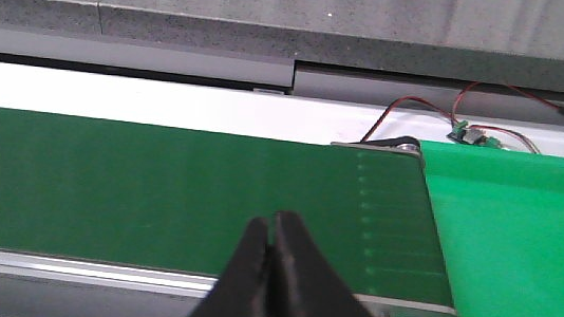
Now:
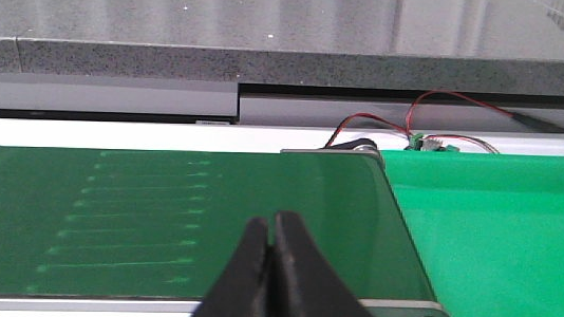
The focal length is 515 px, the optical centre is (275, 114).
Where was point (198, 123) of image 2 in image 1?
[255, 90]
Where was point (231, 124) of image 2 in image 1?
[286, 94]
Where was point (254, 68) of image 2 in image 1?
[311, 47]
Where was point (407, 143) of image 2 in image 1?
[450, 129]
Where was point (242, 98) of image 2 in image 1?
[297, 72]
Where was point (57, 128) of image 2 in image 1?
[130, 87]
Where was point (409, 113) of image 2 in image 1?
[457, 100]
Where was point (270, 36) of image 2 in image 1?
[330, 15]
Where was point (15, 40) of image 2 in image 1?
[97, 6]
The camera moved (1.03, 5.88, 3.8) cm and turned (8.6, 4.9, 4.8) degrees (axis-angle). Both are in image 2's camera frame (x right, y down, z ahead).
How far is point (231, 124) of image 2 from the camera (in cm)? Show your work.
Match in image 1: (286, 94)
Lens distortion: small
Without the rotation = (286, 94) rotated by (-8.6, -4.9, -4.8) degrees = (243, 173)
Parallax in y = 173 - 124 = 49 px
Pixels from centre = 173 - 114 = 59 px
Depth = (focal length × move down - pixels from centre × move ahead) / parallax = (515 × 5.88 - 59 × 3.8) / 49 = (3028.2 - 224.2) / 49 = 2804 / 49 = 57.2 cm
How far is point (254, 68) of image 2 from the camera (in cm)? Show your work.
Match in image 1: (311, 47)
Lens distortion: small
Without the rotation = (311, 47) rotated by (-8.6, -4.9, -4.8) degrees = (264, 124)
Parallax in y = 124 - 68 = 56 px
Pixels from centre = 124 - 114 = 10 px
Depth = (focal length × move down - pixels from centre × move ahead) / parallax = (515 × 5.88 - 10 × 3.8) / 56 = (3028.2 - 38) / 56 = 2990.2 / 56 = 53.4 cm
